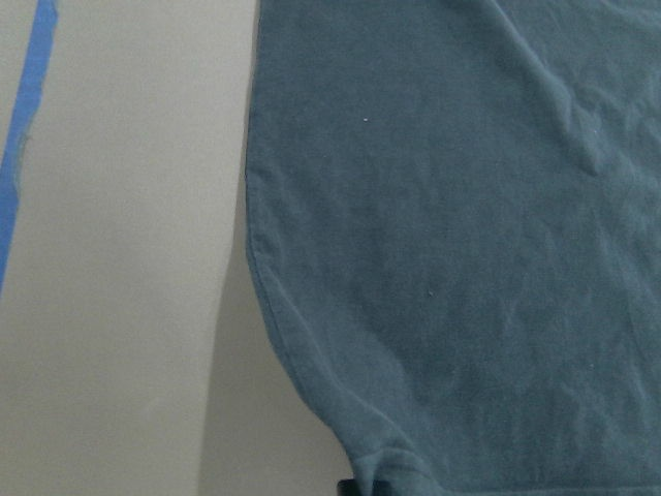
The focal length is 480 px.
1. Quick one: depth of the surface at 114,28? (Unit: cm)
It's roughly 23.2 cm from the lens.
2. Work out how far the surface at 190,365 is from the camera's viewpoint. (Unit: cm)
20.3 cm or so.
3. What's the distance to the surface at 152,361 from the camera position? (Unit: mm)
200 mm or so.
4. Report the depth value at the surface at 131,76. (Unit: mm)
228 mm from the camera.
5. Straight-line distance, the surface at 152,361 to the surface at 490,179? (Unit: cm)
It's about 19.4 cm.
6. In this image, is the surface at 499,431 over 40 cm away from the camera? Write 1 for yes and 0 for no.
0
